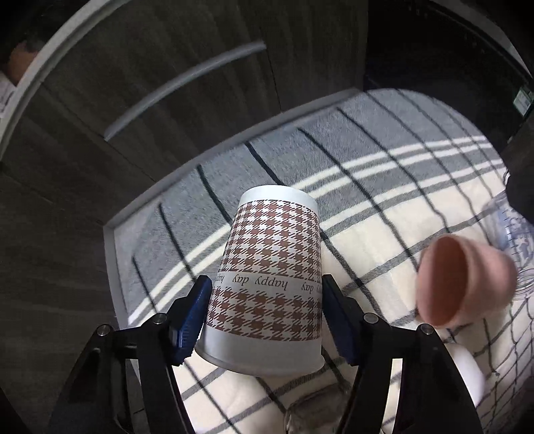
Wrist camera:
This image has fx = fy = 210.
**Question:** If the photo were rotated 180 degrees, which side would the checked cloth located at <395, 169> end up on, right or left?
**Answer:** left

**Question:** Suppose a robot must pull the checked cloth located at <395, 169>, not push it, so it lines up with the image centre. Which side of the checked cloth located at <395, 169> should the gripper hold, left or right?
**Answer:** left

